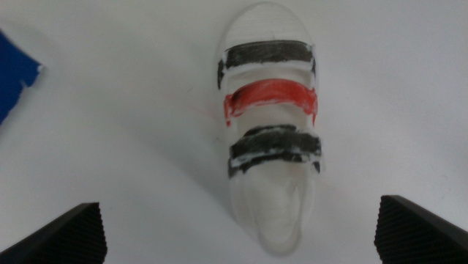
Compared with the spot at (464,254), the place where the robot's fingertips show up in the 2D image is higher.
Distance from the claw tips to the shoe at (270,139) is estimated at 4.0 centimeters.
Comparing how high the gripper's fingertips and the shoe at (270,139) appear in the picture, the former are lower.
